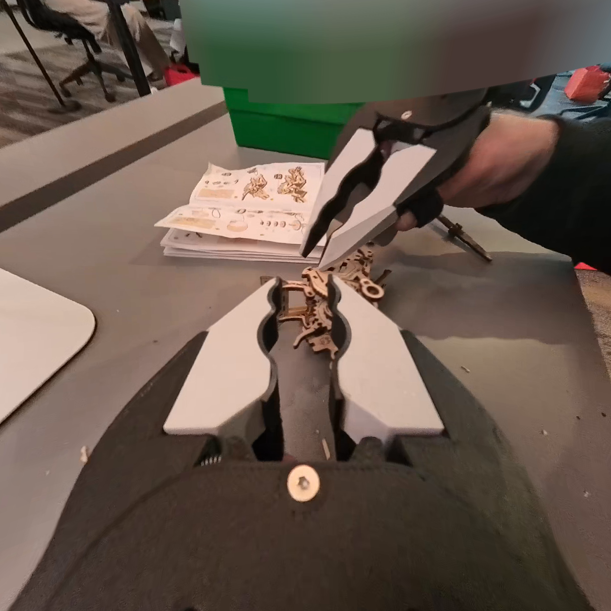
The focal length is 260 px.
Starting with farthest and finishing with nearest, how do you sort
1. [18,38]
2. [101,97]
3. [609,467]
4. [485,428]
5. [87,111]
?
[18,38], [101,97], [87,111], [609,467], [485,428]

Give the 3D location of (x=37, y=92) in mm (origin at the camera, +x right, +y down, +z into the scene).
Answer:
(-2459, -1955, 2348)

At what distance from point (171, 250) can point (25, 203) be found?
202mm

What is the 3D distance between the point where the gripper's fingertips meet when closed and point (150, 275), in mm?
174

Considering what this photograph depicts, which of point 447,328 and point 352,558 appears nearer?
point 352,558

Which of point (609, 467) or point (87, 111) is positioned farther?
point (87, 111)

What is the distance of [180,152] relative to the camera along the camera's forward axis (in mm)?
393

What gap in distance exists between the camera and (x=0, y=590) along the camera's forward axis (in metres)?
0.121

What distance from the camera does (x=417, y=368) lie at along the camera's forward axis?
7.9 centimetres

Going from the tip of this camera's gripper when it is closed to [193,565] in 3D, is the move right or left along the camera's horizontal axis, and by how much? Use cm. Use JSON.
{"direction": "left", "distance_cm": 1.7}

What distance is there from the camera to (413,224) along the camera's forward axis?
0.187 m

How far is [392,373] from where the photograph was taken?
0.077 metres

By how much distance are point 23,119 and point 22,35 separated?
54.5 centimetres

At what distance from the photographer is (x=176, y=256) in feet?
0.851

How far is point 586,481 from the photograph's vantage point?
162 mm

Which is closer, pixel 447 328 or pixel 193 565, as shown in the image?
pixel 193 565

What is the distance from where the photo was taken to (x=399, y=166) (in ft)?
0.545

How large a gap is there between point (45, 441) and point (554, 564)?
23.6 cm

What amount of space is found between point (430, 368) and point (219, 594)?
0.069 meters

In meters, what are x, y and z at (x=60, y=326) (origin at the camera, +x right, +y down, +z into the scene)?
(-0.193, 0.017, 0.202)

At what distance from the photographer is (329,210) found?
193mm

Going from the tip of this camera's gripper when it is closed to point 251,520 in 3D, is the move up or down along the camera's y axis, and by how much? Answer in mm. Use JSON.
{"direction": "down", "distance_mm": 53}

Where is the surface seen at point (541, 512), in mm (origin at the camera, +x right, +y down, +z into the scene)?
(144, 126, 156)

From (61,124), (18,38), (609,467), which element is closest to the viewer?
(609,467)

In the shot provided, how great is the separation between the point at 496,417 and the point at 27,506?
29.2cm

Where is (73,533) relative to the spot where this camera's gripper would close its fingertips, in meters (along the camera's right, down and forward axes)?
(-0.042, 0.056, -0.106)

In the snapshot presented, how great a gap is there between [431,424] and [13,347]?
0.910 feet
